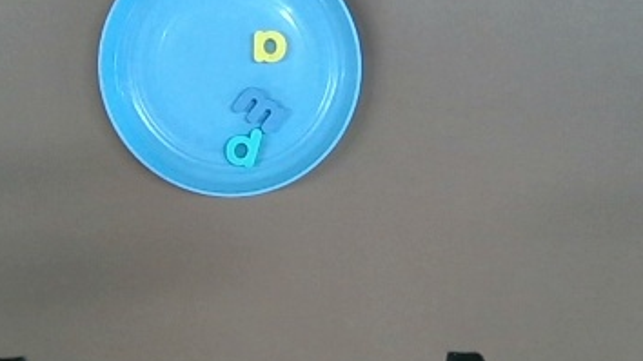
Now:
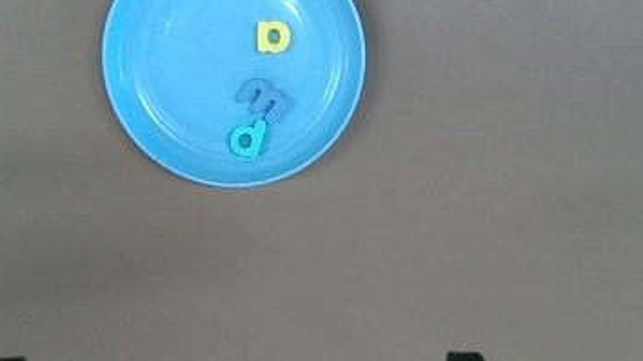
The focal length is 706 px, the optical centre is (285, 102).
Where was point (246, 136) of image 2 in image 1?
[242, 146]
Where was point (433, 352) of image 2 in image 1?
[431, 359]
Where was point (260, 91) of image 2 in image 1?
[256, 101]
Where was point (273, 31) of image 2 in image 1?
[269, 41]
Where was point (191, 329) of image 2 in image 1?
[186, 339]
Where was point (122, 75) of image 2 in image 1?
[118, 84]
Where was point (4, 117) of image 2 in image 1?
[0, 125]
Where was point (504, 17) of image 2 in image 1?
[500, 27]
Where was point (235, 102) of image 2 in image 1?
[231, 112]
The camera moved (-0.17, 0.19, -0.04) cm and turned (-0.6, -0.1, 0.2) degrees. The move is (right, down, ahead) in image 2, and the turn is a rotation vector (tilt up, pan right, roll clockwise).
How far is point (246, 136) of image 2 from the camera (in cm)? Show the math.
In image 1: (242, 146)
Lens distortion: small
Corrected for the turn = (242, 146) rotated by (0.6, 0.1, -0.2) degrees = (243, 139)
Disparity in x = 243 − 246 = -3 px, too small to triangulate
Depth ≈ 55.2 cm
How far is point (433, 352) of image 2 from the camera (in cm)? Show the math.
In image 1: (431, 359)
Lens distortion: small
Corrected for the turn = (431, 359) rotated by (0.6, 0.1, -0.2) degrees = (433, 350)
Disparity in y = 350 − 352 = -2 px, too small to triangulate
Depth ≈ 58.7 cm
